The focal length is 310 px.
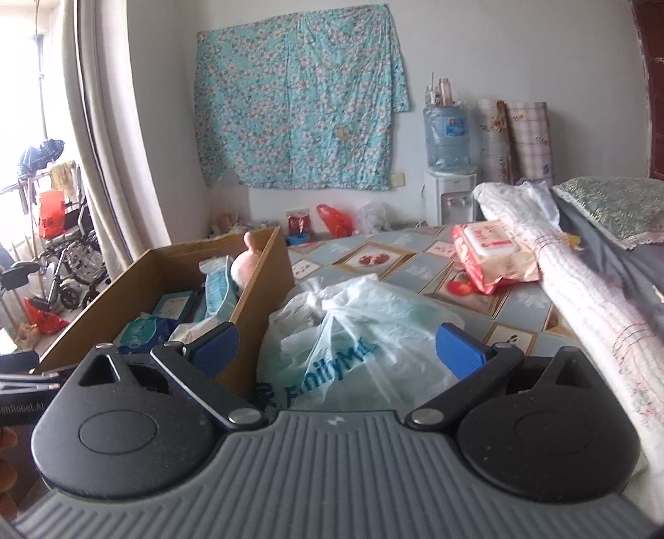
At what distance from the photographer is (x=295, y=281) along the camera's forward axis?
0.602m

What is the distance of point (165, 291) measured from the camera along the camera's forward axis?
57.0cm

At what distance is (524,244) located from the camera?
466mm

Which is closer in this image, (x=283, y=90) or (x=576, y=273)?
(x=576, y=273)

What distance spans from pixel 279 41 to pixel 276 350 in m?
1.934

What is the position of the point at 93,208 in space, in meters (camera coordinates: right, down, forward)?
(-1.353, -0.263, 1.324)

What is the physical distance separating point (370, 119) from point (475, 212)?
849mm

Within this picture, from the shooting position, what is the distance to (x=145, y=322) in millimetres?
431

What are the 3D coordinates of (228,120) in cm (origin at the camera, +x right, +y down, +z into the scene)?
(-69.8, -86.8, 177.8)

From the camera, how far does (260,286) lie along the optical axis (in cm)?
37.8

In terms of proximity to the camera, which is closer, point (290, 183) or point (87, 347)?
point (87, 347)

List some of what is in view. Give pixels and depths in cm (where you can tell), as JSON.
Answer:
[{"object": "rolled white blanket", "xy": [581, 299], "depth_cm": 31.7}, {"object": "box", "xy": [266, 274], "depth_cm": 40.5}, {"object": "tied translucent plastic bag", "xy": [361, 332], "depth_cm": 28.9}, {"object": "patterned mat", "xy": [419, 270], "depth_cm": 55.9}, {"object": "water dispenser", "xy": [448, 166]}, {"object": "red-and-white wipes pack", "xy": [489, 253], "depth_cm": 46.5}]

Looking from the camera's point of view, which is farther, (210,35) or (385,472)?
(210,35)

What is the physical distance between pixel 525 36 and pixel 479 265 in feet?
6.611

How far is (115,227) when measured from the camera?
139.3 cm

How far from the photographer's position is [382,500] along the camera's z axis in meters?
0.038

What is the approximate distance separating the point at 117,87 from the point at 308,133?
1.193m

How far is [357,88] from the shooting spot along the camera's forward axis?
168.4cm
